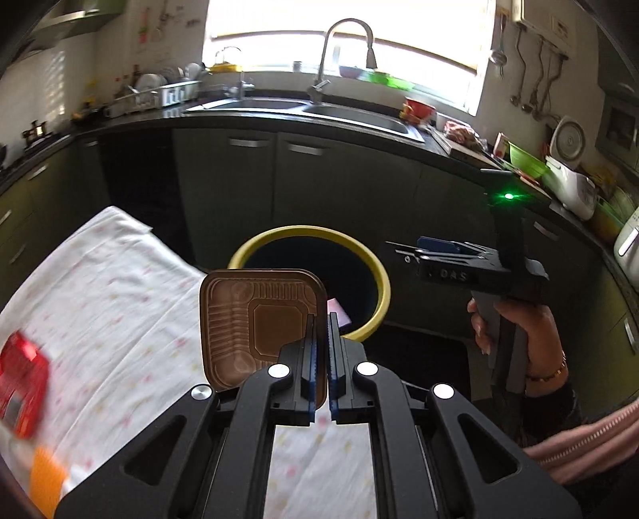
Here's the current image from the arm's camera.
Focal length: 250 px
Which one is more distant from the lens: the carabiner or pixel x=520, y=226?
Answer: not in the image
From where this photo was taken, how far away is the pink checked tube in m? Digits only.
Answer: not in this picture
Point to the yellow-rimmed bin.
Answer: x=308, y=236
